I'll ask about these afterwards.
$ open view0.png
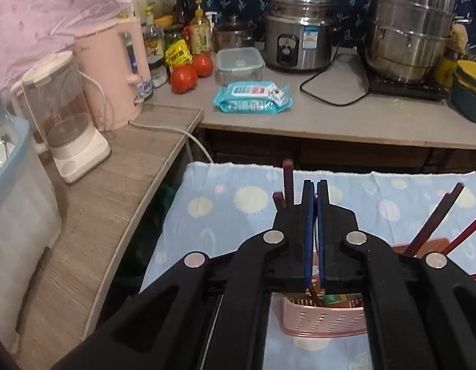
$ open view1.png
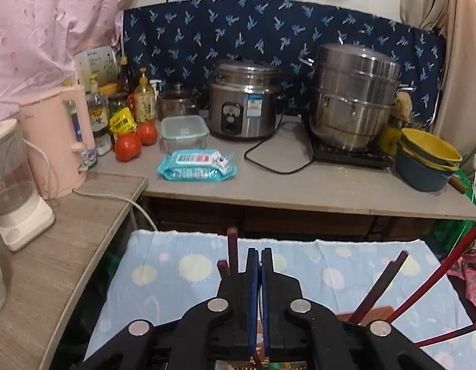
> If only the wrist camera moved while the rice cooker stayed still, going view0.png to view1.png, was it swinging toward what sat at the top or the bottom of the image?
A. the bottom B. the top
B. the top
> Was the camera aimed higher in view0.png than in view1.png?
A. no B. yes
A. no
